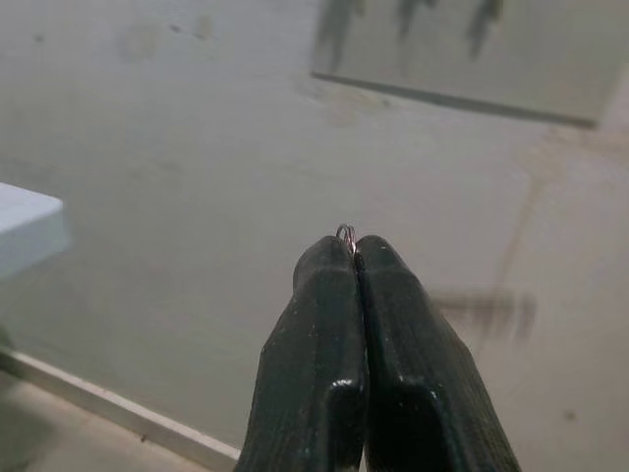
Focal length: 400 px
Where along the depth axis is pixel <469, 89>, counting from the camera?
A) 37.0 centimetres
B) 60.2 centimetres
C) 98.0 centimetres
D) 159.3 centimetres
A

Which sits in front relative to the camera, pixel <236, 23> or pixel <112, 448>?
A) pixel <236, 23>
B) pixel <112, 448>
A

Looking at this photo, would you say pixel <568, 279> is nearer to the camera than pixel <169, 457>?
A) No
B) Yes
B

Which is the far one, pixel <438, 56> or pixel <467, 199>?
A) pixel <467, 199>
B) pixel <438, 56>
A

